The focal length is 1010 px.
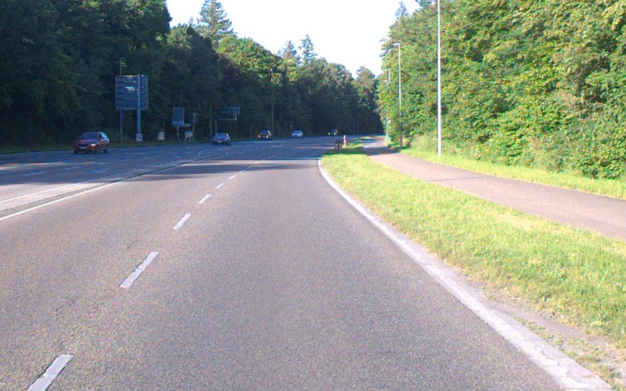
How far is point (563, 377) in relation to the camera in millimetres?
6780

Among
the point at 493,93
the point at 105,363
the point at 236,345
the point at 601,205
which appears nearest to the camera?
the point at 105,363

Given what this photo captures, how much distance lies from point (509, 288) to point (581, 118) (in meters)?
23.5

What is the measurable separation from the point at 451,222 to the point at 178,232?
4.90 m

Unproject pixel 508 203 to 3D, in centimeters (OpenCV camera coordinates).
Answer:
(438, 16, 2285)

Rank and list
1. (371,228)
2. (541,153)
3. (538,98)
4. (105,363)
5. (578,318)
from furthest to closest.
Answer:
(538,98)
(541,153)
(371,228)
(578,318)
(105,363)

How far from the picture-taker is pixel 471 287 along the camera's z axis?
10372 mm

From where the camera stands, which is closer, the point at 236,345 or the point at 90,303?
the point at 236,345

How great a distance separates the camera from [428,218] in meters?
18.2

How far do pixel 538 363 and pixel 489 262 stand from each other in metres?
4.87

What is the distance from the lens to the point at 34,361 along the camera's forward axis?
6.72 metres

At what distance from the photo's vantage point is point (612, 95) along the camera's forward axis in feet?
88.4

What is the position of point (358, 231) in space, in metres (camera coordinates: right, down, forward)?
(0.71, 0.53, 15.87)

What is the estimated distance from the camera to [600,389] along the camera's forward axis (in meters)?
6.34

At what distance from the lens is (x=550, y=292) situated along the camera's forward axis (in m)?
9.87

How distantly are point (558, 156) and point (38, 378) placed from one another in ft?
86.8

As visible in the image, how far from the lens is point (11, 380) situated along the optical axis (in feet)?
20.4

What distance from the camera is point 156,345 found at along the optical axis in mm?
7133

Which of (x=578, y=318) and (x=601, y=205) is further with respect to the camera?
(x=601, y=205)

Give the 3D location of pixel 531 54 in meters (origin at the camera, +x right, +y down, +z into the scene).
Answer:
(8.61, -5.31, 39.83)

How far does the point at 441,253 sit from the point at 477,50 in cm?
4356

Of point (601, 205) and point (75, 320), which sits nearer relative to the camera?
point (75, 320)

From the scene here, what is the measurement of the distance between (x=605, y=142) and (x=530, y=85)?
12.2 metres
